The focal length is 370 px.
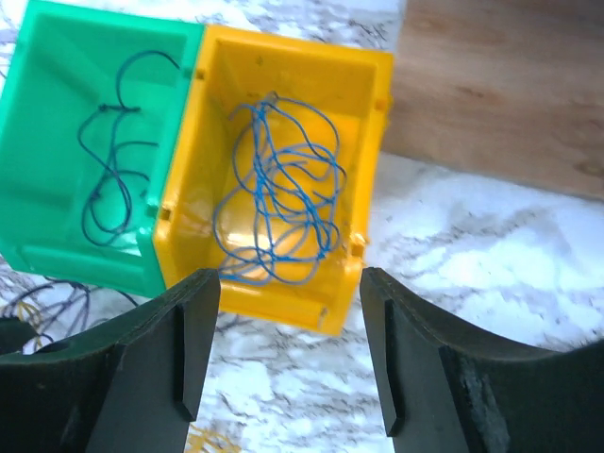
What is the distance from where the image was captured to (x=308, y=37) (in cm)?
31.3

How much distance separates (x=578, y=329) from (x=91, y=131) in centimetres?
41.4

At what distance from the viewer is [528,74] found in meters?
0.286

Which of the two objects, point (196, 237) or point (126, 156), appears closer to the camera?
point (196, 237)

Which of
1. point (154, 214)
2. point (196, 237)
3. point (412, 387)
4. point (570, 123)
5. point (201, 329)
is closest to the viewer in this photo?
point (412, 387)

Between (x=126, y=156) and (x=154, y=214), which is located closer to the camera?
(x=154, y=214)

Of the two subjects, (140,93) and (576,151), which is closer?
(576,151)

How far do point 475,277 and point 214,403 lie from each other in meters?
0.219

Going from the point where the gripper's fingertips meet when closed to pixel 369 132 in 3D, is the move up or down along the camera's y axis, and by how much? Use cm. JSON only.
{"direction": "up", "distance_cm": 7.6}

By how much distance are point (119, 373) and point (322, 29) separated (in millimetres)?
316

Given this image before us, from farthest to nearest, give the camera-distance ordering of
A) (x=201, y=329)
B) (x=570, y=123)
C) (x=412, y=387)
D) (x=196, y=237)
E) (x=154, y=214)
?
(x=570, y=123), (x=196, y=237), (x=154, y=214), (x=201, y=329), (x=412, y=387)

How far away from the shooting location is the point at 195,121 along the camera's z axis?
22.3 centimetres

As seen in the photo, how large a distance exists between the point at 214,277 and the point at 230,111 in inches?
6.83

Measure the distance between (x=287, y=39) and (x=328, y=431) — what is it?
273 mm

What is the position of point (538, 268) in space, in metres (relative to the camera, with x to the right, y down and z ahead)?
(0.178, 0.030, 0.279)

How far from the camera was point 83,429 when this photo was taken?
0.206 feet

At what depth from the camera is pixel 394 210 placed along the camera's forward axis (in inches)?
11.40

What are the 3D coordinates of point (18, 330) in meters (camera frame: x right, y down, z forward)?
(-0.167, 0.060, 0.214)

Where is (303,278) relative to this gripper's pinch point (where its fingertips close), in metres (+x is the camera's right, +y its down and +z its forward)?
(0.005, 0.018, 0.132)

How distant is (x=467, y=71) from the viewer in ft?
0.947

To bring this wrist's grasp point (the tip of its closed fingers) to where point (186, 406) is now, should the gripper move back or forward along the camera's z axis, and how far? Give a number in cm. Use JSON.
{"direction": "back", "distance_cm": 4.1}

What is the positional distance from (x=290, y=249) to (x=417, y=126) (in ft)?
0.447

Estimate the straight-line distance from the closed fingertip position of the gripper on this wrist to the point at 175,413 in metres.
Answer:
0.065

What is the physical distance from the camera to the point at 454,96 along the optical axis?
0.940 feet

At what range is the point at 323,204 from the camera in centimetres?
28.3

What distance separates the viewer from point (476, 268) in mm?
281

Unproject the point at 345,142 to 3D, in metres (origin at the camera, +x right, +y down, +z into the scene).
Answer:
(0.033, -0.068, 0.292)
